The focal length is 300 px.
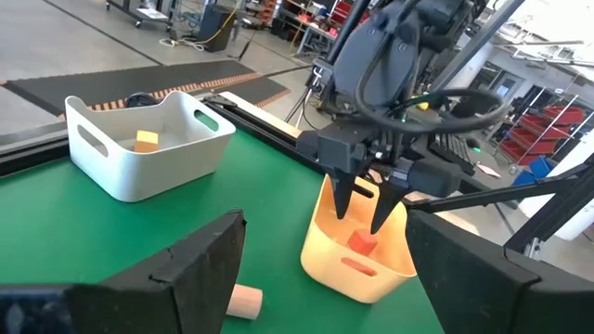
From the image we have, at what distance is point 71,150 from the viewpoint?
0.379m

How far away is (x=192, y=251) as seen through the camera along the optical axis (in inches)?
2.81

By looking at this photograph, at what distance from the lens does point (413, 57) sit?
0.774ft

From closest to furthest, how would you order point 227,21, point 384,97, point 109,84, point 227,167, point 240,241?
1. point 240,241
2. point 384,97
3. point 227,167
4. point 109,84
5. point 227,21

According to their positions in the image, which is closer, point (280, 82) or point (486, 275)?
point (486, 275)

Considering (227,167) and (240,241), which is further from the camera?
(227,167)

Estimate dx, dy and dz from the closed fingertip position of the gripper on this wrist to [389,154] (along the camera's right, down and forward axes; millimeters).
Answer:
(81, -34, 194)

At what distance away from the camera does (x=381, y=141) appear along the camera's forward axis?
0.959ft

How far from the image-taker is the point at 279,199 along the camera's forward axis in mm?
510

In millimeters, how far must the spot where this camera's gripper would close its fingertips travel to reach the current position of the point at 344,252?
258

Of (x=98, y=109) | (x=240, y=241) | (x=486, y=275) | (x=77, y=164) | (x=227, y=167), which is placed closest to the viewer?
(x=486, y=275)

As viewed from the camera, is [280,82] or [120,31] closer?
[120,31]

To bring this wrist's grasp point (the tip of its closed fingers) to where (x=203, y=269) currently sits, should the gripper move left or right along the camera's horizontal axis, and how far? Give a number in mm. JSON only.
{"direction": "left", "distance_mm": 33}

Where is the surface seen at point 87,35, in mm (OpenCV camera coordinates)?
(-1980, -1252, 2778)

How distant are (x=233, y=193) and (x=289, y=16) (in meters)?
5.472

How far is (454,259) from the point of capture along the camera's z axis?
78 millimetres

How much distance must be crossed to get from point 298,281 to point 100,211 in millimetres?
249

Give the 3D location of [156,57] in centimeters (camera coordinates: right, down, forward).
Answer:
(-145.3, -114.3, 302.7)

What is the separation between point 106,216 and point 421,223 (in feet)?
1.188

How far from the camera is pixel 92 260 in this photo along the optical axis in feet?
0.964

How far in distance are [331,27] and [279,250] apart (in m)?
5.496

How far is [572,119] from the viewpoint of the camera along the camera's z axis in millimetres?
4032

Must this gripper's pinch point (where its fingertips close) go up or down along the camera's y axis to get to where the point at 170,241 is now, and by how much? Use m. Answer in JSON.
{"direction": "down", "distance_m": 0.065}

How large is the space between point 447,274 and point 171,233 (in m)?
0.344

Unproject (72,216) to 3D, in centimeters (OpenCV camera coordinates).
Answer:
(-24.7, 5.1, 32.4)

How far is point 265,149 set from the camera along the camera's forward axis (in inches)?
25.11

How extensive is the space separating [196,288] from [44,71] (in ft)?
8.843
